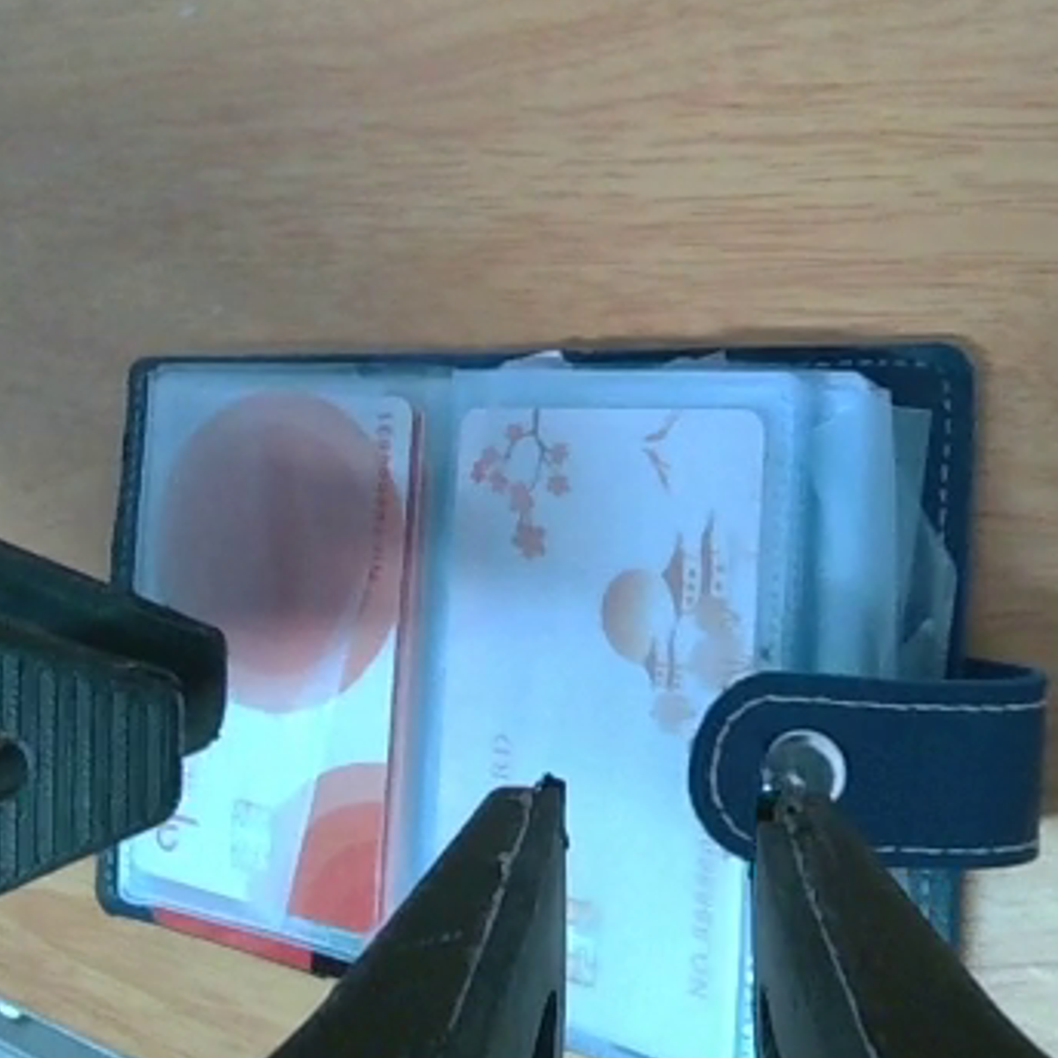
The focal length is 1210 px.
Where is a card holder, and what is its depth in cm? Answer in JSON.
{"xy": [456, 462], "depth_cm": 18.6}
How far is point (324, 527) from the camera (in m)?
0.198
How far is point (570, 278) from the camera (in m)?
0.190
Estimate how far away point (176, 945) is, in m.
0.222
